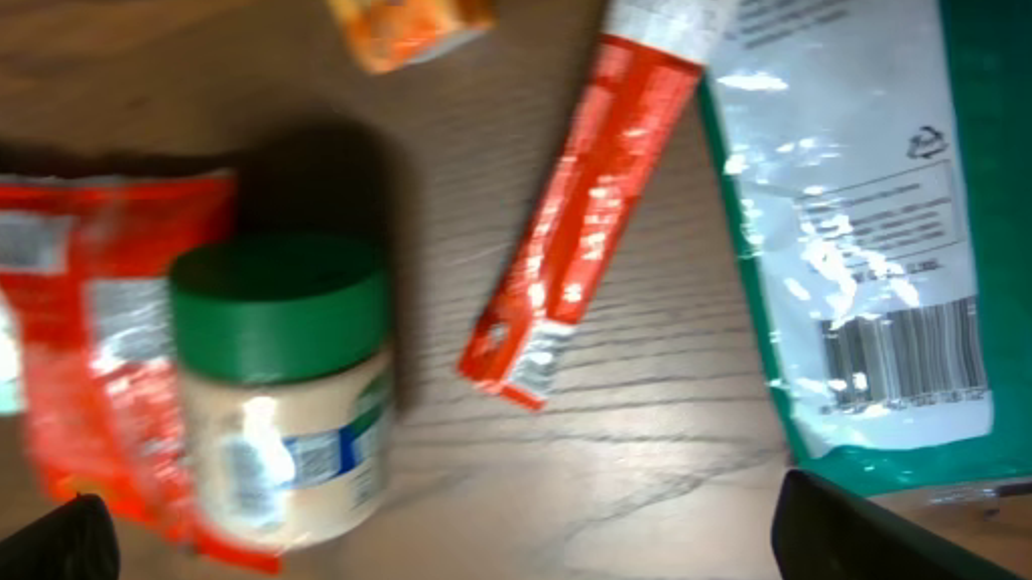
Operator: If this photo were flipped horizontally, which side would the red snack bag near (79, 240) be on, right or left?
Robot: right
Operator: If a camera's view just spans the green-lidded jar, would the barcode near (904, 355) at that same distance fit inside it too?
Robot: yes
Operator: Between the claim that the green-lidded jar is further left than the barcode and the claim that the barcode is further left than the green-lidded jar, which is mistaken, the first claim or the second claim?
Robot: the second claim
Operator: If one were laid flat on top of the other, which could completely hide the other from above, the barcode or the green-lidded jar?
Robot: the green-lidded jar
Operator: If the green-lidded jar were exchanged with the barcode, would the green-lidded jar have to travel leftward in the camera's view?
Robot: no
